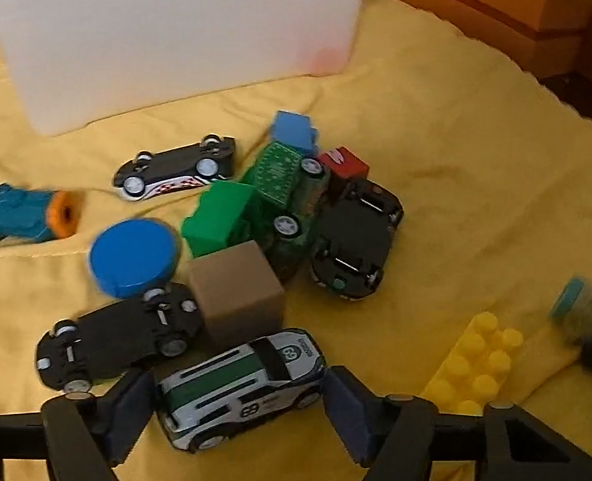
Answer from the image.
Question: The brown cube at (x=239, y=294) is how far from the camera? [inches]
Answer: 6.3

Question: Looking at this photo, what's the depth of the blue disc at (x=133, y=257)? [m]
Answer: 0.187

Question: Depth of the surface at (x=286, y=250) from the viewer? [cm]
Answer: 18.2

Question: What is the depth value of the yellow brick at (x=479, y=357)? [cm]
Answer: 15.4

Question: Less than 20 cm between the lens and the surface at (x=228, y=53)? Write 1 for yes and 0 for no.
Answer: 0

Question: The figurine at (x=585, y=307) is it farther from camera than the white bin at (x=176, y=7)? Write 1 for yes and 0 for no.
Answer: 0

